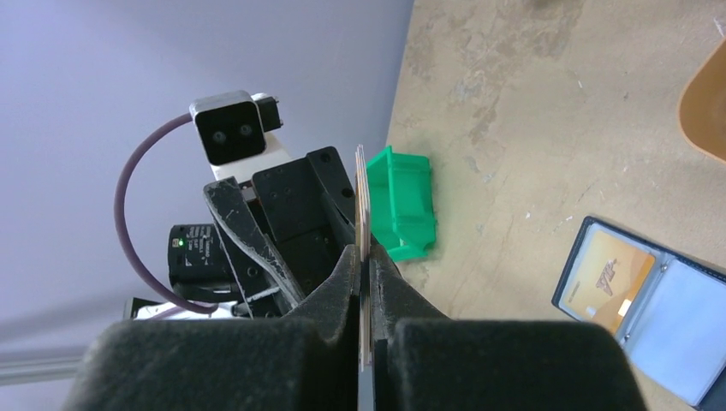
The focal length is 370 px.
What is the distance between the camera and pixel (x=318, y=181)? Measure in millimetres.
The camera is 252 millimetres from pixel (x=318, y=181).
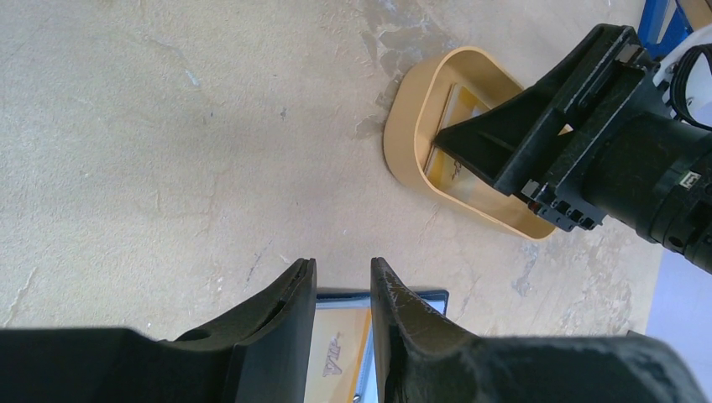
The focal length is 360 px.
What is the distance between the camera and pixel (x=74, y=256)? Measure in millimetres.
The camera is 178 millimetres from pixel (x=74, y=256).
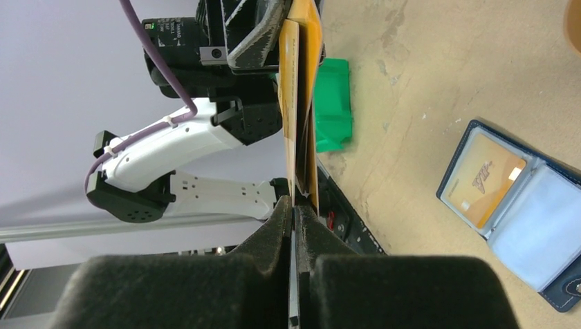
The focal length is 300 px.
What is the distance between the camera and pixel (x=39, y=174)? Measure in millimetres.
The camera is 743 millimetres from pixel (x=39, y=174).
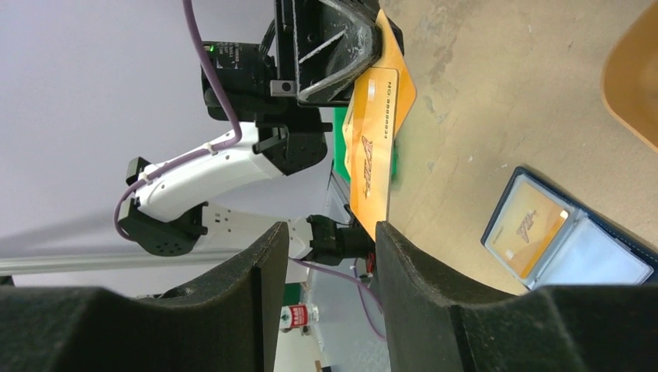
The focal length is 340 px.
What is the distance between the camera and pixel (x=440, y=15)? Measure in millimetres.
The camera is 474 millimetres from pixel (x=440, y=15).
